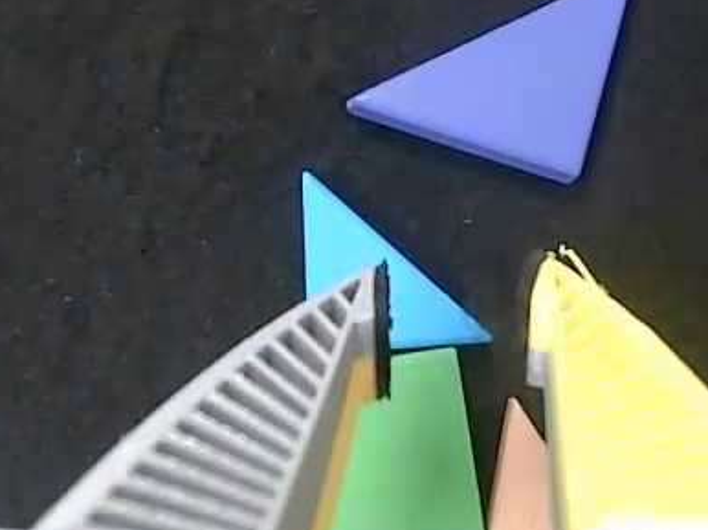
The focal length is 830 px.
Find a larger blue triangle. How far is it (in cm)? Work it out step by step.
Location: (508, 98)
Endpoints: (488, 34), (557, 180)
Span in the image = sqrt((557 - 488)^2 + (180 - 34)^2) = 161 px
Physical span ≈ 3.2 cm
Depth = focal length * physical span / span in the image = 830 * 3.2 / 161 = 16.5 cm
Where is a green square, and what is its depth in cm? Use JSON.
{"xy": [409, 507], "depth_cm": 14.5}
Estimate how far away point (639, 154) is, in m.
0.172
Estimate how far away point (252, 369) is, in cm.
10.3
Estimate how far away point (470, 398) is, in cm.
15.8
